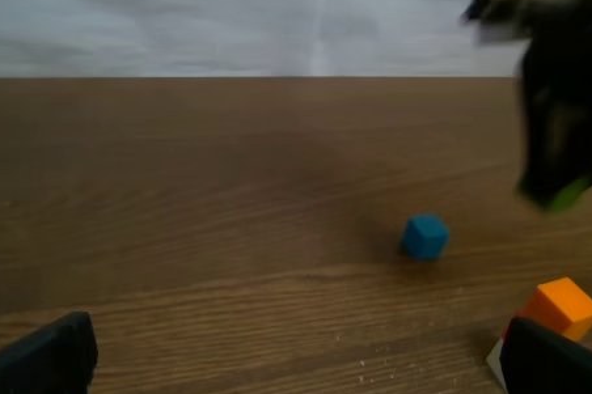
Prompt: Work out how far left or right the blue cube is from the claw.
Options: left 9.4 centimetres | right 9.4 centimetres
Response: right 9.4 centimetres

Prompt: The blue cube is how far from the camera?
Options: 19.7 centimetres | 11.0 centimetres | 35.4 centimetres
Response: 35.4 centimetres

